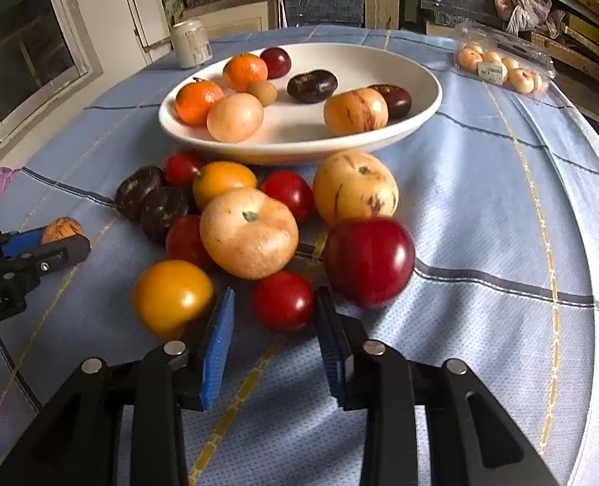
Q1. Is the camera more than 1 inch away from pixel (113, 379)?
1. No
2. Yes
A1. 2

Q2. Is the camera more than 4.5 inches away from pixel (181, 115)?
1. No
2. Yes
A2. 2

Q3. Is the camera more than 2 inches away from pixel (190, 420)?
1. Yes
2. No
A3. 1

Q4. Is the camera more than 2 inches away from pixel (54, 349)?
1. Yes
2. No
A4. 1

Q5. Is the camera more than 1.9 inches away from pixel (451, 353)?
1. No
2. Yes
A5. 2

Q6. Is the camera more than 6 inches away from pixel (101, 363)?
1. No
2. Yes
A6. 1

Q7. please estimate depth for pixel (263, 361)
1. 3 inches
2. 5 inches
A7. 2

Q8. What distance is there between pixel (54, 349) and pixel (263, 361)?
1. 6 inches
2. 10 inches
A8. 1

